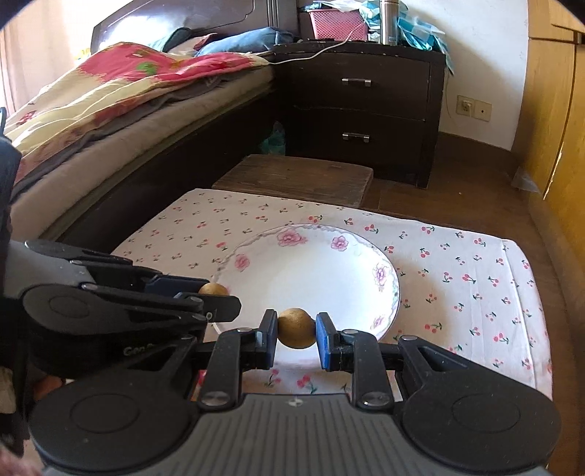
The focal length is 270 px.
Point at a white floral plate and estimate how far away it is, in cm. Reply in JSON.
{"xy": [313, 268], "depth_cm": 30.7}
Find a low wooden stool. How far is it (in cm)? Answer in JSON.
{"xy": [342, 184], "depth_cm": 45.7}
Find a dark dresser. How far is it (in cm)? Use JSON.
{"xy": [360, 103], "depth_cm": 77.0}
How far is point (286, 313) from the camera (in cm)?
13.7
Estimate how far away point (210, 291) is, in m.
0.18
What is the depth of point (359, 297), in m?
0.27
